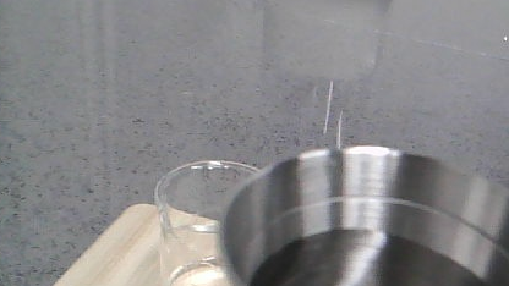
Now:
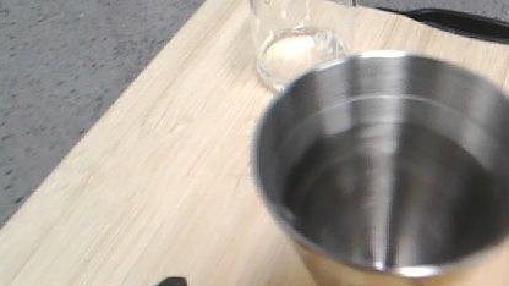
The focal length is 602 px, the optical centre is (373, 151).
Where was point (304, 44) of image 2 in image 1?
[212, 275]
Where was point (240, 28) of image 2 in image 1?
[143, 258]
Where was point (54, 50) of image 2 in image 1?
out of view
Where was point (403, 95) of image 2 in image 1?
moved
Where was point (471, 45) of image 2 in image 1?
hidden
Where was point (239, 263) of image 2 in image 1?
out of view
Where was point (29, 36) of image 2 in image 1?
out of view
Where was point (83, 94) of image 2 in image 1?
out of view
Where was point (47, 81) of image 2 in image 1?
out of view
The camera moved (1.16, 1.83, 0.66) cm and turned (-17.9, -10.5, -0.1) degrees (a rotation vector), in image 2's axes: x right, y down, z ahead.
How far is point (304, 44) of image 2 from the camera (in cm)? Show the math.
In image 1: (212, 275)
Lens distortion: small
With the camera's turn undone = (212, 275) rotated by (17.9, 10.5, 0.1) degrees = (328, 83)
Parallax in y = 83 − 44 = 39 px
Pixels from centre = 83 − 151 = -68 px
Depth = (focal length × move down − pixels from centre × move ahead) / parallax = (602 × 1.83 − (-68) × 0.66) / 39 = (1101.66 − (-44.88)) / 39 = 1146.54 / 39 = 29.4 cm
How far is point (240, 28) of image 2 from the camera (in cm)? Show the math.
In image 1: (143, 258)
Lens distortion: small
With the camera's turn undone = (143, 258) rotated by (17.9, 10.5, 0.1) degrees = (264, 67)
Parallax in y = 67 − 28 = 39 px
Pixels from centre = 67 − 151 = -84 px
Depth = (focal length × move down − pixels from centre × move ahead) / parallax = (602 × 1.83 − (-84) × 0.66) / 39 = (1101.66 − (-55.44)) / 39 = 1157.1 / 39 = 29.7 cm
